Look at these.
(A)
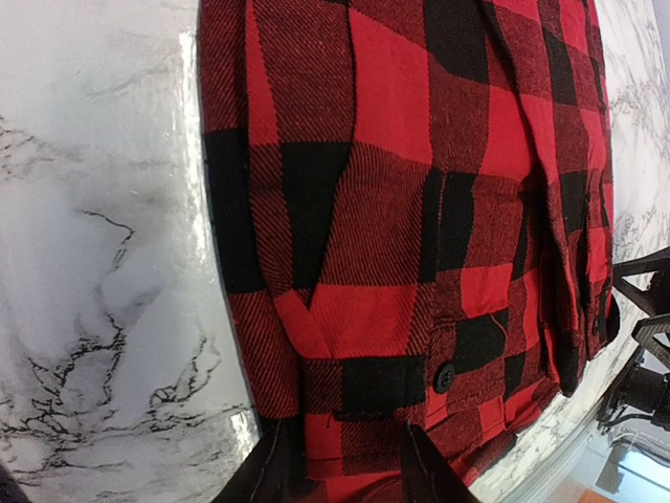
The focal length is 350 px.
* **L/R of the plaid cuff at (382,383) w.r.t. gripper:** right
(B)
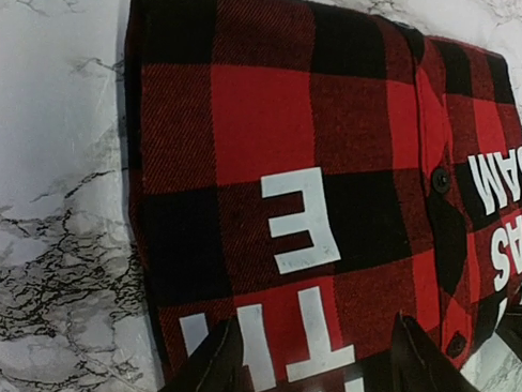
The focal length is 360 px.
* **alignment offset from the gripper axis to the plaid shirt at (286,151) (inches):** 0.4 to the left, then 1.3 up
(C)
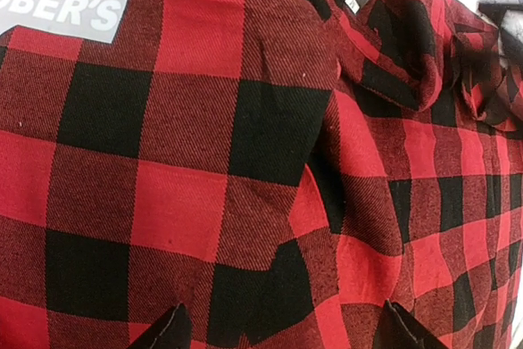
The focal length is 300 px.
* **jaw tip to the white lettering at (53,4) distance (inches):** 6.7
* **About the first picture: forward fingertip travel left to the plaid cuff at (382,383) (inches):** 0.4
